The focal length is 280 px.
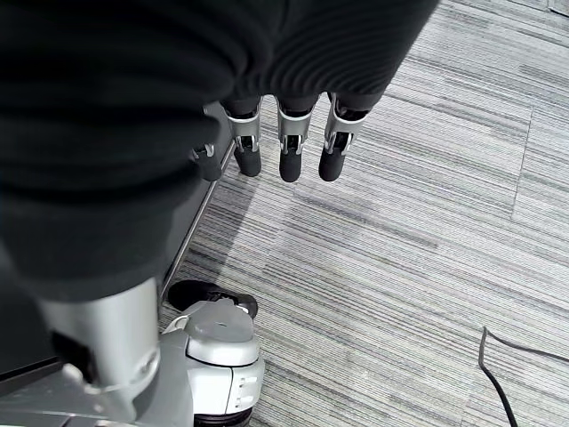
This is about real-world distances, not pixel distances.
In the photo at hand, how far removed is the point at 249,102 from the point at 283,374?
562 millimetres

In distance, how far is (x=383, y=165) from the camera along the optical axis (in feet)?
2.15

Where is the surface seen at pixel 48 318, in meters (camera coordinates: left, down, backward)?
(0.058, 0.024, -0.075)

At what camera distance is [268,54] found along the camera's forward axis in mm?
63

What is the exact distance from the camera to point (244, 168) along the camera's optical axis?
0.596 ft

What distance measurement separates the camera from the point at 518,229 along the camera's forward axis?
610 mm

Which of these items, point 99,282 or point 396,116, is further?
point 396,116

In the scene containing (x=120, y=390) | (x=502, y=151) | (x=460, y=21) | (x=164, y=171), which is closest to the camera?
(x=164, y=171)

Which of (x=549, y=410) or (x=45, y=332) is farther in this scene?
(x=549, y=410)

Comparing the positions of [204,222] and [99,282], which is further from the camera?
[204,222]

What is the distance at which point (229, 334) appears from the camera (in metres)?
0.30

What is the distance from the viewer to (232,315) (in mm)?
357

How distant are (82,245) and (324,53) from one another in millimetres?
69

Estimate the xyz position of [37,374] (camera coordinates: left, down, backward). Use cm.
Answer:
(18.0, 11.4, -22.1)

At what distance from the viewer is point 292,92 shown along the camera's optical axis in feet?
0.25

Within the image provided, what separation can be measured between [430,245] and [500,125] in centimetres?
34.7

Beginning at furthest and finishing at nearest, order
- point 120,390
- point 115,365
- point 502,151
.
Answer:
point 502,151
point 120,390
point 115,365

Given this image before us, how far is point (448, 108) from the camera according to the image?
2.244 feet

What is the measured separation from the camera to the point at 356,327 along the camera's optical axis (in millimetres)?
574

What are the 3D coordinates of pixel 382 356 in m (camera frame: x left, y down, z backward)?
(-0.221, 0.253, -0.560)

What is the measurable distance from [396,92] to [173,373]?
750 millimetres

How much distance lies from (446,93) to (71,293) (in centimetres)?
85.4

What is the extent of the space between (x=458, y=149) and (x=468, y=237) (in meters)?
0.21
